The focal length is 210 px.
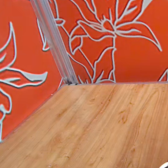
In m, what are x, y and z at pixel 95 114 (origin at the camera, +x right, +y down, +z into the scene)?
(0.032, 0.074, 0.562)

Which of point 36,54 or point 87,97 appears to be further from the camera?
point 36,54

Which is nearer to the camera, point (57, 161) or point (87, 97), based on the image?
point (57, 161)

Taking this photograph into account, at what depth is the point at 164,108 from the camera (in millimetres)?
477

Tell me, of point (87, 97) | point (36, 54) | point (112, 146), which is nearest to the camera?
point (112, 146)

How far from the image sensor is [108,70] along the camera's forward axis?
767mm

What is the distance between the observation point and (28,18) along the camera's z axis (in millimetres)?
739

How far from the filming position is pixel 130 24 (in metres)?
0.650

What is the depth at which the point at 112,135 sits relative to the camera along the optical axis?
46.6cm

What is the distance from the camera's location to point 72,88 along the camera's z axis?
2.443 feet

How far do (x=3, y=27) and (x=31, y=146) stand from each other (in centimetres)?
31.2

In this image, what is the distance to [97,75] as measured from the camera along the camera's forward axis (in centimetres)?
80.2

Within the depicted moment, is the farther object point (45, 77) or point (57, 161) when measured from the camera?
point (45, 77)

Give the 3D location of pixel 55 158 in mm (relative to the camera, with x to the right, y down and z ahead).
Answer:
(-54, 147, 471)

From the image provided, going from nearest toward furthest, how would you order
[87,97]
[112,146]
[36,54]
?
[112,146] → [87,97] → [36,54]

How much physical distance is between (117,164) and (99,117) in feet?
0.563

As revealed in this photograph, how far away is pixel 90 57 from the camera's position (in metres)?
0.780

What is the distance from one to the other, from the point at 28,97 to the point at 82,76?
0.205 metres

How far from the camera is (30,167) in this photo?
47.5 centimetres

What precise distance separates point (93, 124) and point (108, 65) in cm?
28.6

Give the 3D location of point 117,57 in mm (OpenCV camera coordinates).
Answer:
(116, -88, 725)

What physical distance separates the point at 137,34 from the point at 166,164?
0.595 metres

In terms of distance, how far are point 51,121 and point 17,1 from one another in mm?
335
